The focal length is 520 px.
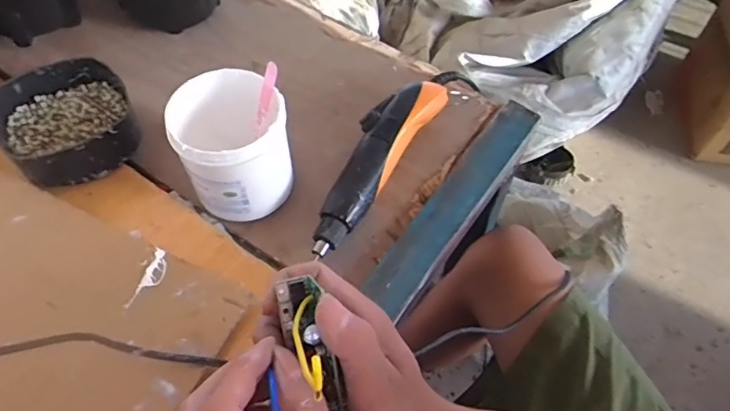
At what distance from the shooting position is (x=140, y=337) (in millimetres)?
409

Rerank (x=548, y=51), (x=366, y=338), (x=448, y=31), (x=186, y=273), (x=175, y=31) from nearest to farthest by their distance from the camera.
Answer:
1. (x=366, y=338)
2. (x=186, y=273)
3. (x=175, y=31)
4. (x=548, y=51)
5. (x=448, y=31)

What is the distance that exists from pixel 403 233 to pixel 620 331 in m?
1.069

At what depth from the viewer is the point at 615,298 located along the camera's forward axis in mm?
1360

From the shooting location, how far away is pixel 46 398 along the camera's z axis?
38.3 cm

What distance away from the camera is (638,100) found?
195.6 cm

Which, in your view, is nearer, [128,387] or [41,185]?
[128,387]

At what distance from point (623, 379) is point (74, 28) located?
2.475ft

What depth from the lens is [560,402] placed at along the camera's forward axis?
0.537 m

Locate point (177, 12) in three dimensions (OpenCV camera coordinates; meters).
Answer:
(-0.225, -0.232, 0.634)

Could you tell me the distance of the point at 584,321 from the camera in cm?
57.0

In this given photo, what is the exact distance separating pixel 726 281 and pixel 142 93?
156.7 centimetres

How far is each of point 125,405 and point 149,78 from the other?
1.206 ft

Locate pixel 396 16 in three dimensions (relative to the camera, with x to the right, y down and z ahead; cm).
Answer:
(9.8, -59.3, 165.3)

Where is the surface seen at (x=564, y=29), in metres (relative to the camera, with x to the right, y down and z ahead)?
(0.529, -0.465, 1.384)

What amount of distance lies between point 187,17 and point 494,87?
0.889 m

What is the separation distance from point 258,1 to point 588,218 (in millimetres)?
673

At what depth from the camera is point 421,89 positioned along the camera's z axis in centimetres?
54.3

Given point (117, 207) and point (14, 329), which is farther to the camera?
point (117, 207)

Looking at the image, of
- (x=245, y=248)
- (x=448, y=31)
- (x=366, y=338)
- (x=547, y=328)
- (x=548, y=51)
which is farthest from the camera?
(x=448, y=31)

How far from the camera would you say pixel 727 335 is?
1324 millimetres

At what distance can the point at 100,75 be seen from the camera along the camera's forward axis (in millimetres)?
551

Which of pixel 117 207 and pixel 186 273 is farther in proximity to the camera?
pixel 117 207
